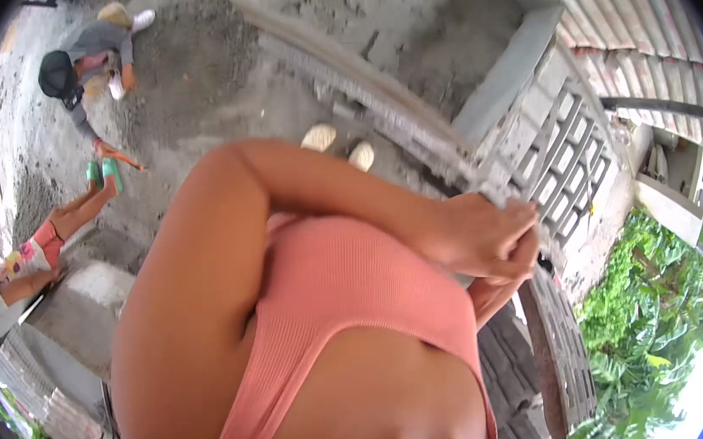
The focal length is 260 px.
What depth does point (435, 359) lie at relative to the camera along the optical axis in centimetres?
18.6

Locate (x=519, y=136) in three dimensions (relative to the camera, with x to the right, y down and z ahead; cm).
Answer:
(39.5, -20.0, 50.8)

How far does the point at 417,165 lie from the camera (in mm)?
1343

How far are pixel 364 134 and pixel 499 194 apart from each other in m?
0.837

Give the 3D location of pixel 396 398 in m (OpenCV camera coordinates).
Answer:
(0.029, 0.116, 0.141)

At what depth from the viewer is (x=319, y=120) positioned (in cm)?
117.5

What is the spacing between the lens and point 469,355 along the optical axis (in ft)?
0.744

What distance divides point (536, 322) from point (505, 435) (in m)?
0.946

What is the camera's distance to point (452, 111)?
46.1cm

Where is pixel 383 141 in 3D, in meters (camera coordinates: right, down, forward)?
(0.160, -0.397, 1.294)

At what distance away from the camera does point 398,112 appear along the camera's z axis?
448 millimetres

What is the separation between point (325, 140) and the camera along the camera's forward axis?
1.195 metres

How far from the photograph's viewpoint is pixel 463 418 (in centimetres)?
15.9

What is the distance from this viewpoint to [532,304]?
36.9 centimetres
